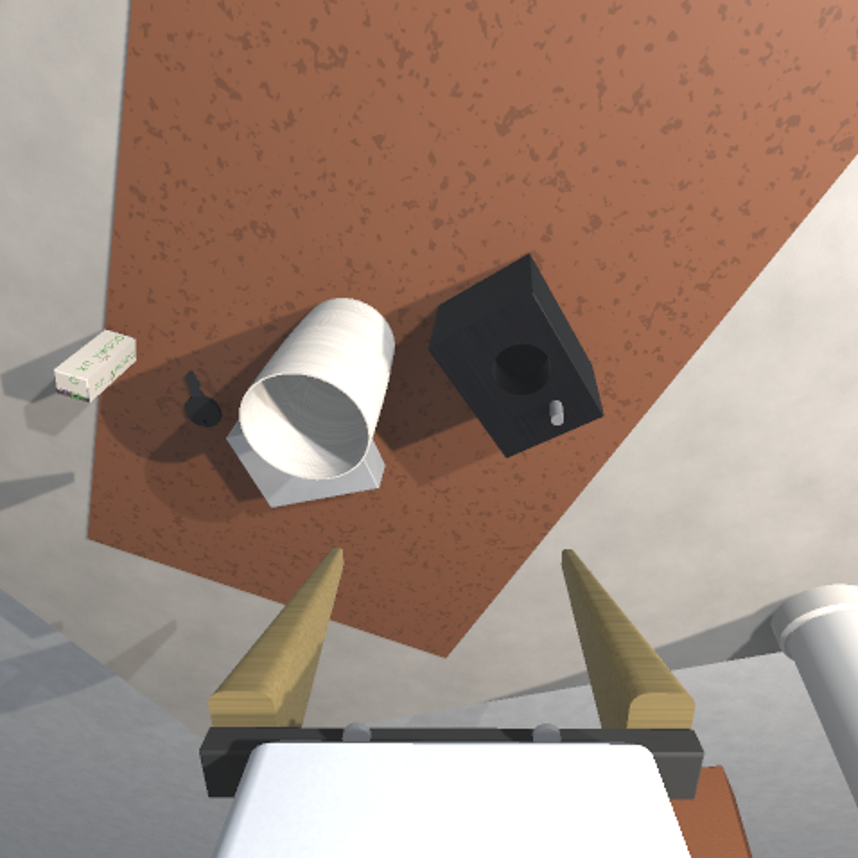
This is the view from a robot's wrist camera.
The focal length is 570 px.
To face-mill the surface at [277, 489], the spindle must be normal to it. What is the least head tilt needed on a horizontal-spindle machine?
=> About 90°.
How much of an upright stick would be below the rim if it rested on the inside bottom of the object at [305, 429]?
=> About 9.5 cm.
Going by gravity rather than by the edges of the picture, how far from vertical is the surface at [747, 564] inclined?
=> About 90°.
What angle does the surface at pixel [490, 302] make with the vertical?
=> About 0°.
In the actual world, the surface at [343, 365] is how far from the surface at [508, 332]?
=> About 8.9 cm.
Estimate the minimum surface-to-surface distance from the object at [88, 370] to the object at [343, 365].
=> About 11.6 cm.
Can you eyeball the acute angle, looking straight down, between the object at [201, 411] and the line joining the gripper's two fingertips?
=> About 89°.
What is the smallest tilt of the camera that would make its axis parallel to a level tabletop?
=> About 54°.
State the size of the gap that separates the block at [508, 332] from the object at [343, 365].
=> About 3.3 cm.
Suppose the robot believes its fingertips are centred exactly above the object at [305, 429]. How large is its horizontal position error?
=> About 9.9 cm.
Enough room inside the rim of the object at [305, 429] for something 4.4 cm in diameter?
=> Yes.
